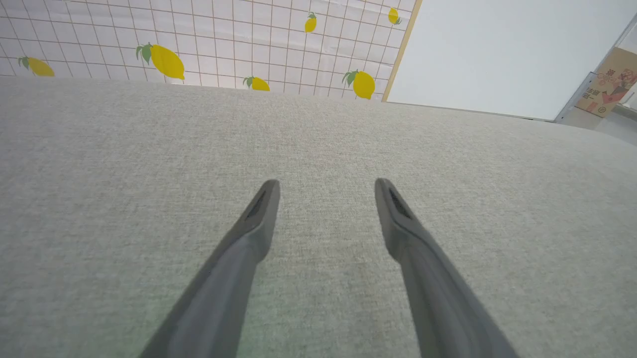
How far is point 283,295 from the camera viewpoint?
0.330 ft

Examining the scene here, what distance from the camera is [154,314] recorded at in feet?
0.289

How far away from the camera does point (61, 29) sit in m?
0.571

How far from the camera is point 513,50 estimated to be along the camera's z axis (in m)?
0.977

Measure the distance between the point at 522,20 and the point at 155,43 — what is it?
1265 millimetres

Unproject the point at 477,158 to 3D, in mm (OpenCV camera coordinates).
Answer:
(145, -11, 216)

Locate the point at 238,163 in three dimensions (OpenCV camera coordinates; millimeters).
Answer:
(-50, -4, 158)

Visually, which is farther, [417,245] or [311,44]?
[311,44]

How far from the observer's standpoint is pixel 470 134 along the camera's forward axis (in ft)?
0.861

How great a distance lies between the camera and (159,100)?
0.701 ft

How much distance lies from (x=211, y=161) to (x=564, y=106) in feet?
5.822

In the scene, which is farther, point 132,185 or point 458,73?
point 458,73

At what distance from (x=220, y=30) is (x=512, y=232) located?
29.19 inches

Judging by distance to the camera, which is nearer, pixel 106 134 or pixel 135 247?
pixel 135 247

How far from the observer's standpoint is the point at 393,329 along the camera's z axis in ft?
0.318

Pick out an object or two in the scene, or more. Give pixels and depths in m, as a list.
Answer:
- lemon-patterned wall [199,40]: 0.644 m

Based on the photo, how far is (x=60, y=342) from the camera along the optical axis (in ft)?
0.249

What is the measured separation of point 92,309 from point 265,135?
13.8cm
